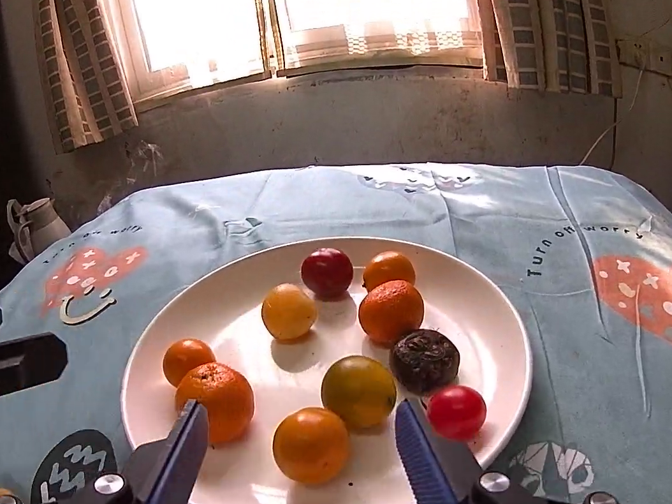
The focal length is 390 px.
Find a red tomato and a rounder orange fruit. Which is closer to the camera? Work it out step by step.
Red tomato: at (456, 410), depth: about 17.7 cm
Rounder orange fruit: at (219, 387), depth: about 20.4 cm
Comparison: 17.7 < 20.4
Answer: red tomato
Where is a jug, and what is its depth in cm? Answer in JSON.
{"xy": [34, 223], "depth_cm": 86.3}
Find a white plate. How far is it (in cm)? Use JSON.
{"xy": [240, 491], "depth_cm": 18.6}
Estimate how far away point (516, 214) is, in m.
0.346
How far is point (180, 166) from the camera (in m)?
1.151
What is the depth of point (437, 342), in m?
0.226
